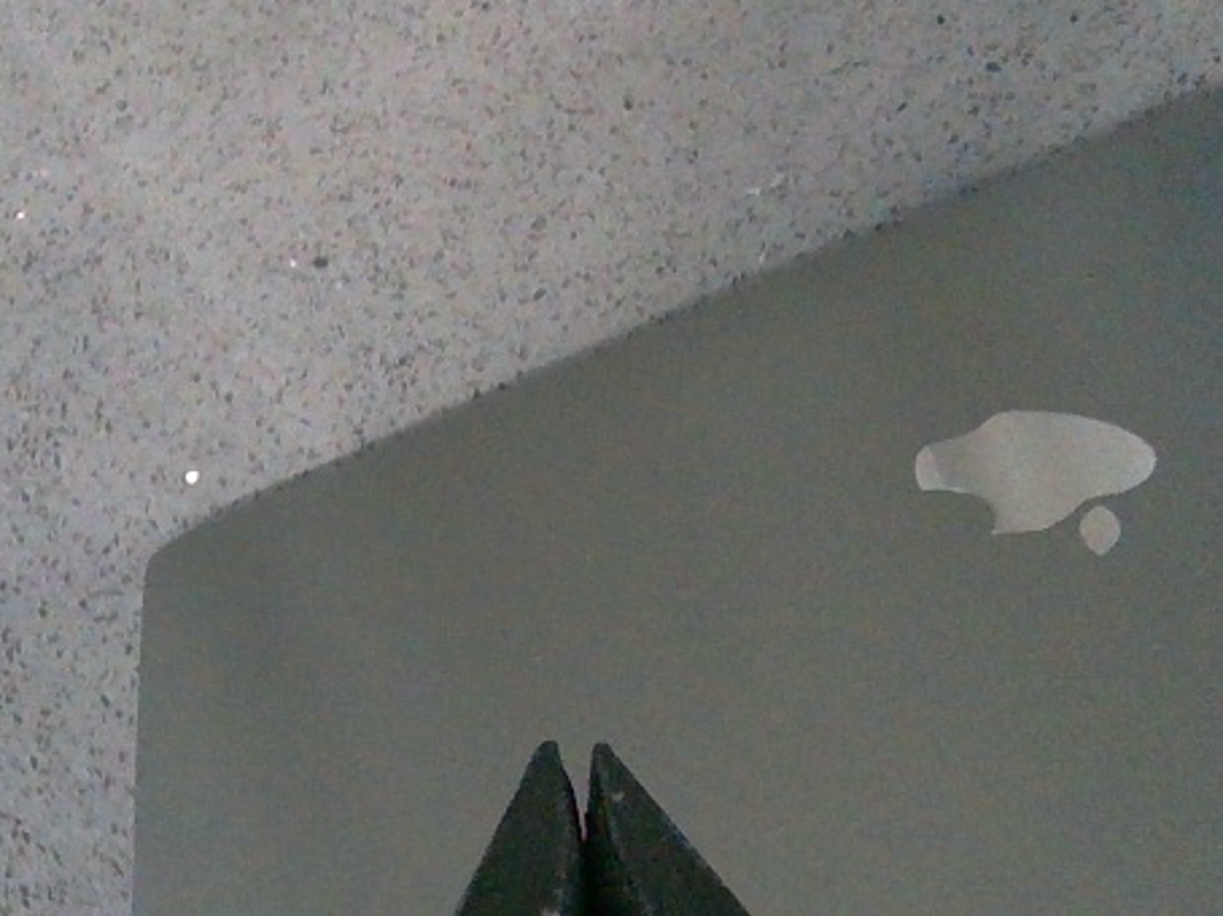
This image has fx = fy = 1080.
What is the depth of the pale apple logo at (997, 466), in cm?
22.0
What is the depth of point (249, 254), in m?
0.280
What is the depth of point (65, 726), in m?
0.244
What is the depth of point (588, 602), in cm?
23.3
